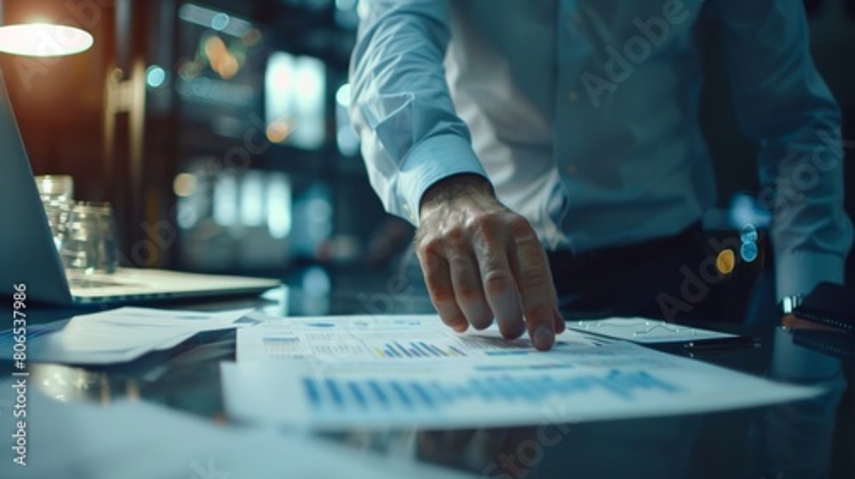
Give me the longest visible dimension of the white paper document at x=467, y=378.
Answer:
about 0.314 m
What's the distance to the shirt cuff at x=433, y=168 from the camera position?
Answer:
about 0.757 m
